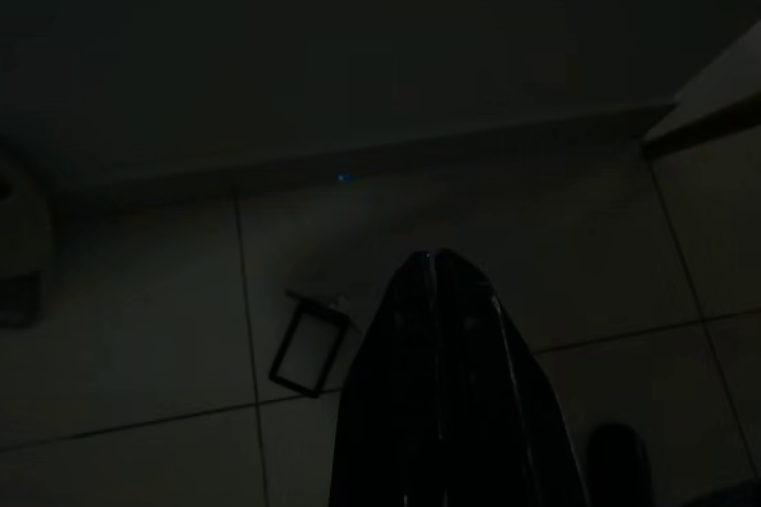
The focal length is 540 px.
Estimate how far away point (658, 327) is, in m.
0.73
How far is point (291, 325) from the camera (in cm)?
68.0
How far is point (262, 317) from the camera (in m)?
0.68
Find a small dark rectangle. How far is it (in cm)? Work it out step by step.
Position in the image: (310, 342)
Edge pixels: (286, 386), (322, 303)
Size in the image = √((322 − 286)² + (386 − 303)²) = 90 px
Physical size ≈ 10.9 cm
Distance from the camera = focal length × physical size ÷ size in the image = 540 × 10.9 ÷ 90 = 65.4 cm
